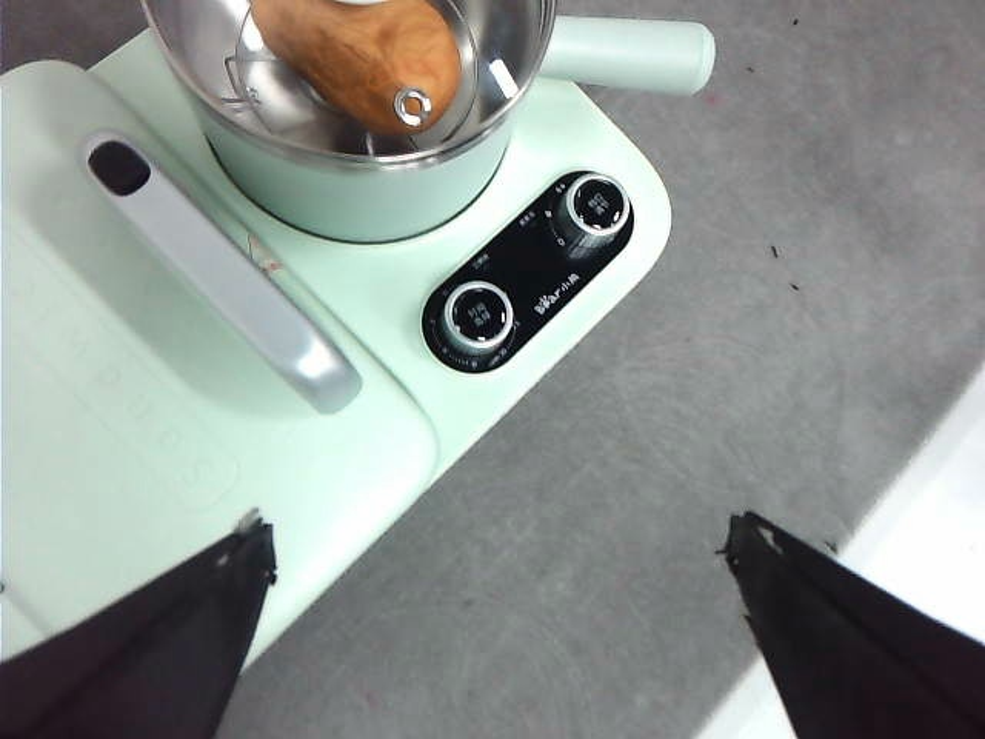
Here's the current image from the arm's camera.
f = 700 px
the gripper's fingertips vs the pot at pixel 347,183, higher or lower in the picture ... lower
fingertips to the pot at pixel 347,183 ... 7.6 inches
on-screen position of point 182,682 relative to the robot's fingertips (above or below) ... below
